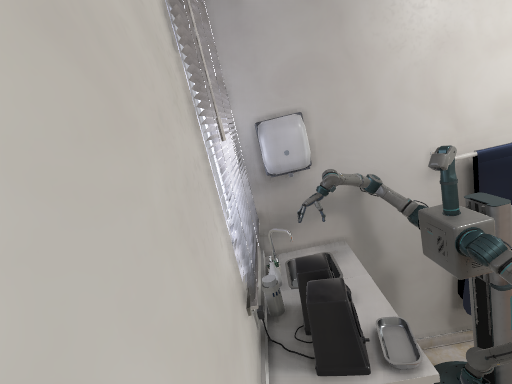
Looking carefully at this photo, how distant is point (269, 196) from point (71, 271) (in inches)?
59.78

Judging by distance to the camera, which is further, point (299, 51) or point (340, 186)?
point (340, 186)

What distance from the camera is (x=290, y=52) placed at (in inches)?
61.23

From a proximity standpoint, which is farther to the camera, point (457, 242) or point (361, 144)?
point (361, 144)

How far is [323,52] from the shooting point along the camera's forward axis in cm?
155.3

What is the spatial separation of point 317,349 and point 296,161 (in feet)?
3.024

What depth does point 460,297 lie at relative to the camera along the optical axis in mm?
1879

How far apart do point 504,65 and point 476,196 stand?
800 millimetres

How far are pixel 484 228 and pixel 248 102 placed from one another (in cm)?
123.0

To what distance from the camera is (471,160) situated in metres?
1.673

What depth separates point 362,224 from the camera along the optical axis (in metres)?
1.774

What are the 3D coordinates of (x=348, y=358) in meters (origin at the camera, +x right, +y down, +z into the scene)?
(0.285, 0.512, 0.902)

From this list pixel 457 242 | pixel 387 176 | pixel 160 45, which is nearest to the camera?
pixel 160 45

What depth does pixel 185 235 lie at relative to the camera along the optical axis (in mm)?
535

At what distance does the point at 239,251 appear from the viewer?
2.957ft

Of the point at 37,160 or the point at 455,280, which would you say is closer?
the point at 37,160

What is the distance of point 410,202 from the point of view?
1503mm

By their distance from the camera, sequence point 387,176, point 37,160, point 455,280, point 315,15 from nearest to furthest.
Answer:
point 37,160 < point 315,15 < point 387,176 < point 455,280

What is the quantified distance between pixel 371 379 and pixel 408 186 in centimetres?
116.1

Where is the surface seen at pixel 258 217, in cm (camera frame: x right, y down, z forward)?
(1.5, 15.4, 177.5)

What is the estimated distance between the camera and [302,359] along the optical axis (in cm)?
101.0

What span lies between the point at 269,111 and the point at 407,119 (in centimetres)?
76.7

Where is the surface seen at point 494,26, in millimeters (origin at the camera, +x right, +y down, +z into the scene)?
(1229, -853, 1510)
